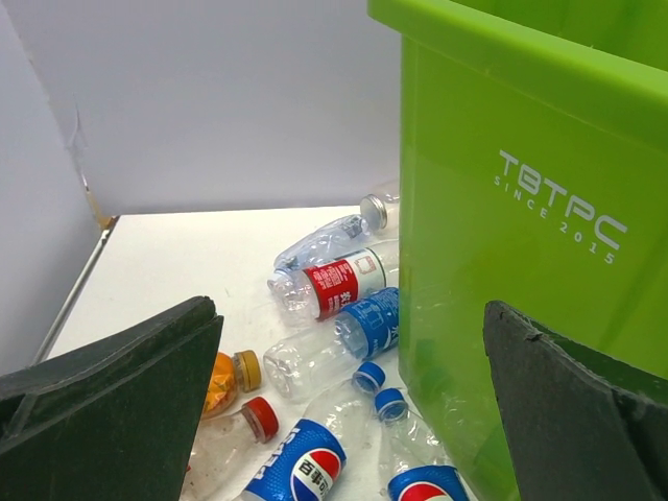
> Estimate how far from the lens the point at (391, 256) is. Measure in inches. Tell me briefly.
The point at (391, 256) has a depth from the camera of 23.5 in.
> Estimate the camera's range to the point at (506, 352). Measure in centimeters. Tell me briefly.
From the lens, the point at (506, 352) is about 12.1 cm away.
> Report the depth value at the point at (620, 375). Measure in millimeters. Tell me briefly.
The camera is separated from the point at (620, 375) by 81 mm.
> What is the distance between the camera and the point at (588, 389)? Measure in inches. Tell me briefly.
Along the camera's viewing axis, the point at (588, 389) is 3.0 in out.
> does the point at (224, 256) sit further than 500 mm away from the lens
yes
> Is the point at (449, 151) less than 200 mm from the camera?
no
